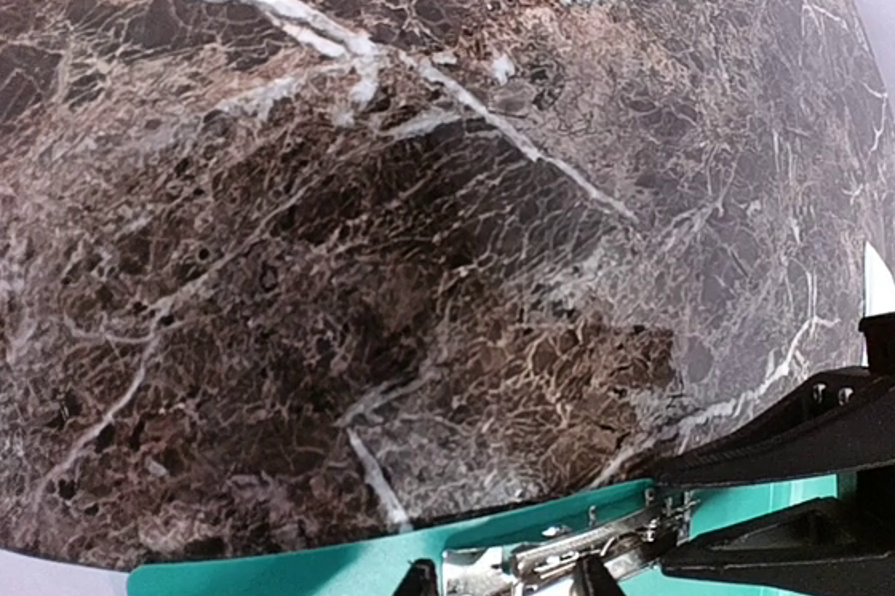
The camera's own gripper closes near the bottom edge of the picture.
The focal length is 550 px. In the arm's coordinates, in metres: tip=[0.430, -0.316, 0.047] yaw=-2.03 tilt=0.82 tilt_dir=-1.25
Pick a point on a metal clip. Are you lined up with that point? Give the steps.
Metal clip: at (499, 587)
Where the gripper would land if lowered vertically: (429, 541)
Error right in the image ≈ 0.017 m
Error up in the image ≈ -0.015 m
Image right, in the arm's axes = (cos(yaw), sin(yaw)) = (cos(-2.03), sin(-2.03)) = (-0.443, -0.896)
Image up, in the arm's axes = (-sin(yaw), cos(yaw)) = (0.896, -0.443)
Move = error right × image right + error up × image up = 0.017 × (-0.443, -0.896) + (-0.015) × (0.896, -0.443) = (-0.021, -0.009) m
Goal = tip + move = (0.430, -0.316) + (-0.021, -0.009) = (0.409, -0.325) m
Length of the move = √((-0.021)² + (-0.009)²) = 0.023 m
Lined up (within 0.02 m)? 0.023 ≥ 0.02, so no
